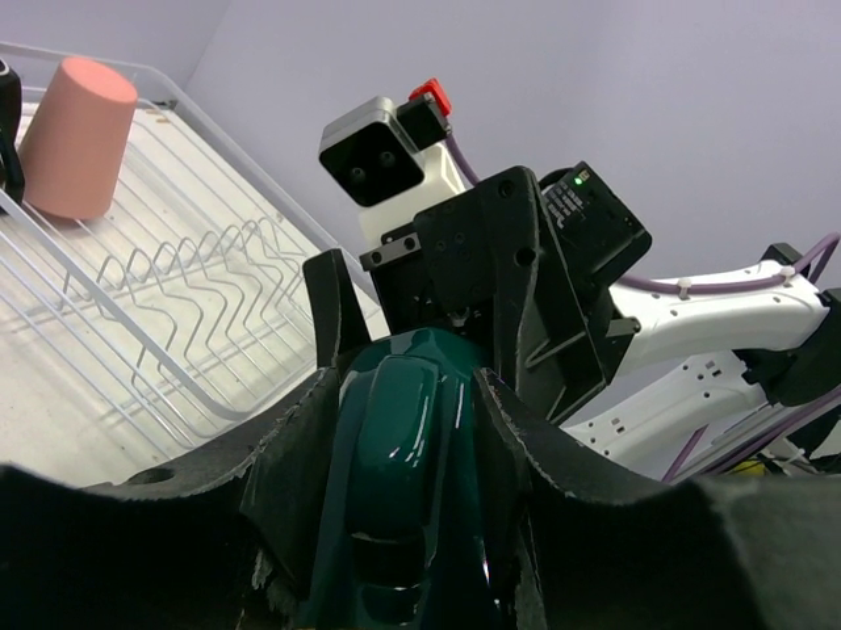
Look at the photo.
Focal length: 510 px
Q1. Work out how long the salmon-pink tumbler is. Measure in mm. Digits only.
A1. 148

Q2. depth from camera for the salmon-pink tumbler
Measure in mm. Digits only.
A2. 450

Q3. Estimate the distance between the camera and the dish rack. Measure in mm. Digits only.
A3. 507

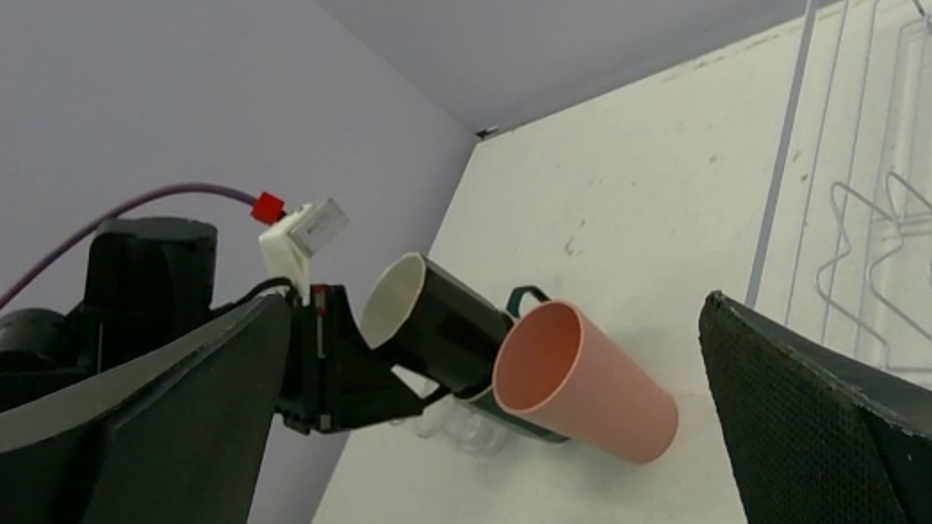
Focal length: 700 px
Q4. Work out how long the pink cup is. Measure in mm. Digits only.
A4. 141

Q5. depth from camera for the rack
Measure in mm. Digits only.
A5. 470

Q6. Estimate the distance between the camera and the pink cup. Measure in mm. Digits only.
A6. 467

